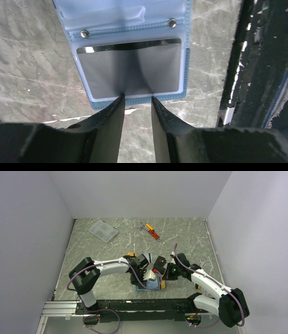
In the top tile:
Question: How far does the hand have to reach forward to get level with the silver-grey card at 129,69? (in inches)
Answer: 0.4 inches

